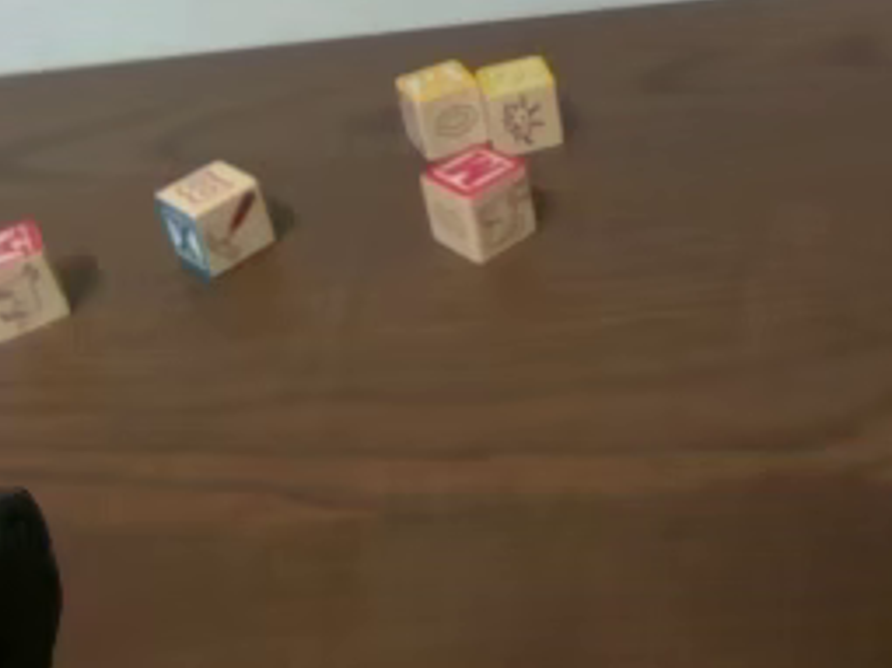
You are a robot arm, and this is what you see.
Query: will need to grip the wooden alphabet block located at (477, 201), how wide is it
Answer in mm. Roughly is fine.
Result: Somewhere near 38 mm.
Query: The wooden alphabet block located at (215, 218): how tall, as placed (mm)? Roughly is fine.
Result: It's 31 mm tall.
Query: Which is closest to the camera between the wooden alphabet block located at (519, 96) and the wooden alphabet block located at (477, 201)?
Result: Going with the wooden alphabet block located at (477, 201).
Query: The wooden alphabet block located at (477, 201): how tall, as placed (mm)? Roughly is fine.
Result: I'd say 30 mm.
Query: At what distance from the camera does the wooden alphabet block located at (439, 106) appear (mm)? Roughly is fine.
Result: 483 mm, roughly.
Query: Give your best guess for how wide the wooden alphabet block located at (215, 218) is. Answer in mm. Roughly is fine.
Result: I'd say 38 mm.
